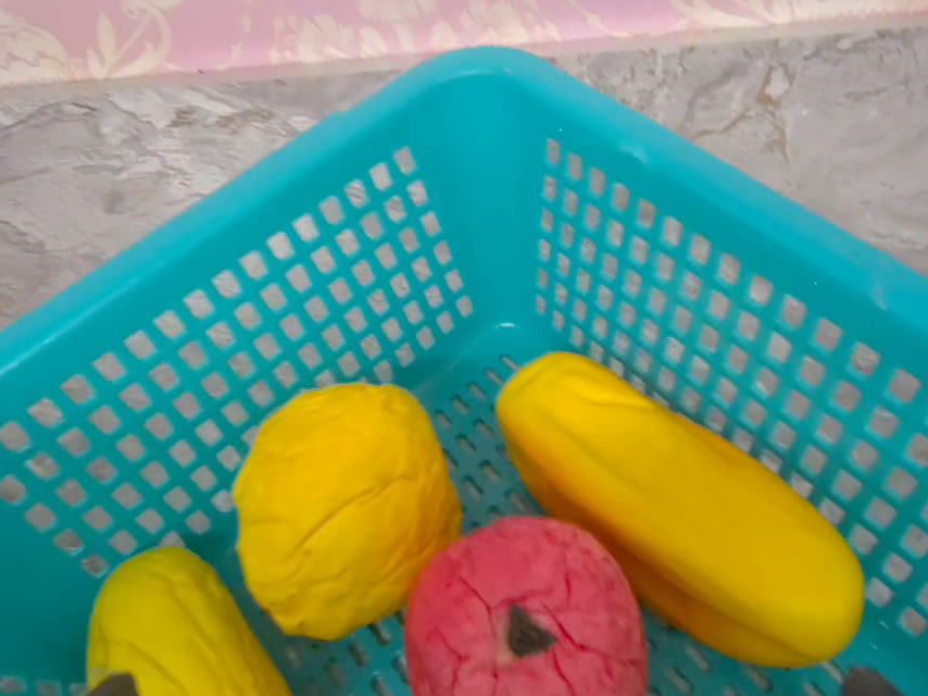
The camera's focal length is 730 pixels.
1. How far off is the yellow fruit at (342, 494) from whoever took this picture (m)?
0.229m.
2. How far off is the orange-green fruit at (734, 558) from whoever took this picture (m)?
0.211m.
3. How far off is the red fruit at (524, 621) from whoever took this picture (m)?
0.198m.
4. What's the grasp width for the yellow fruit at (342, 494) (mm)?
70mm.
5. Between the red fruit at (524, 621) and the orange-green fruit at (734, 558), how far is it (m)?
0.064m.
